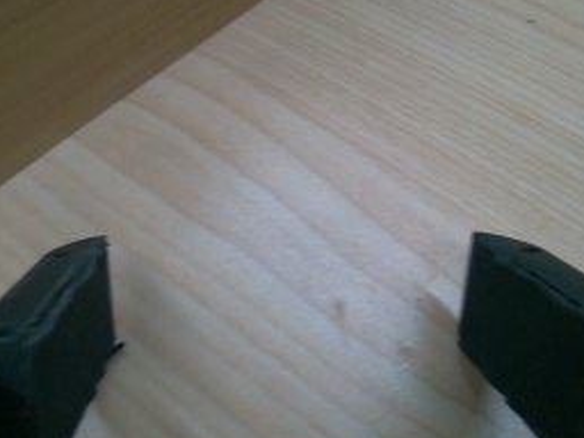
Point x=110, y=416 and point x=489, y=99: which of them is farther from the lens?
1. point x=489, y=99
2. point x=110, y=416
1
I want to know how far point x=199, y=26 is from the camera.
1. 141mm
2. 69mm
1
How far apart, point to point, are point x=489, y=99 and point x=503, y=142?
15mm
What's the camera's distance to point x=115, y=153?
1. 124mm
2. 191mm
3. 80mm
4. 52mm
1
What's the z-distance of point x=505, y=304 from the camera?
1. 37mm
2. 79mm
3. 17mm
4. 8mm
2
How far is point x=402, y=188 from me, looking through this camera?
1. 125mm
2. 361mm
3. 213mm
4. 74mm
1
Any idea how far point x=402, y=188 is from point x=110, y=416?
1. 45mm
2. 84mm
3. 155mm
2
